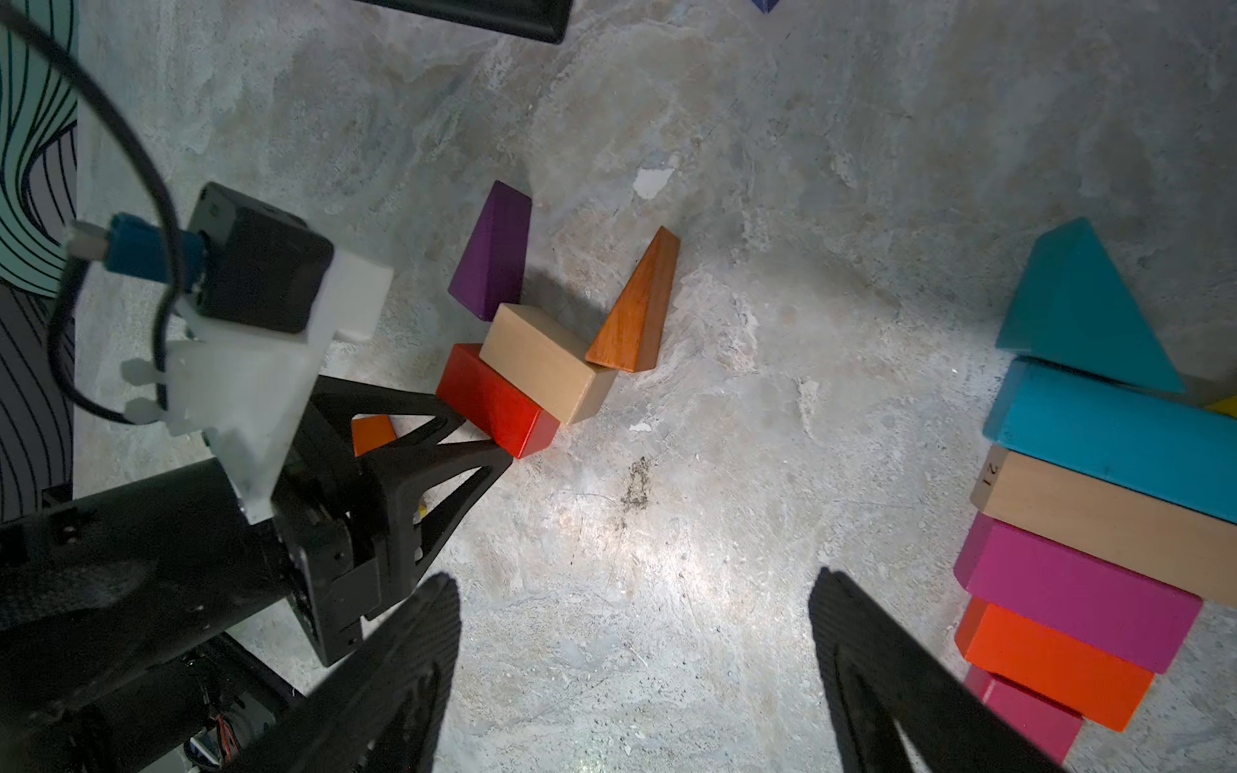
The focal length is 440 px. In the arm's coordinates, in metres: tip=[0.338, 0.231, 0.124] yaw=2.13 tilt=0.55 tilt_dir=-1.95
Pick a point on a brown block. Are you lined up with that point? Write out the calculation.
Brown block: pixel (625, 347)
Going straight down, the gripper lands at: (716, 490)
Error right in the picture ≈ -0.037 m
Error up in the picture ≈ 0.061 m
Picture right, in the arm's axes = (cos(yaw), sin(yaw)) = (cos(2.13), sin(2.13)) = (-0.531, 0.848)
Picture up, in the arm's axes = (-sin(yaw), cos(yaw)) = (-0.848, -0.531)
Move = error right × picture right + error up × picture up = -0.037 × (-0.531, 0.848) + 0.061 × (-0.848, -0.531) = (-0.032, -0.064) m
Target = tip + move = (0.338, 0.231) + (-0.032, -0.064) = (0.306, 0.167) m
Distance to move = √((-0.032)² + (-0.064)²) = 0.072 m
Lined up (within 0.02 m)? 0.072 ≥ 0.02, so no
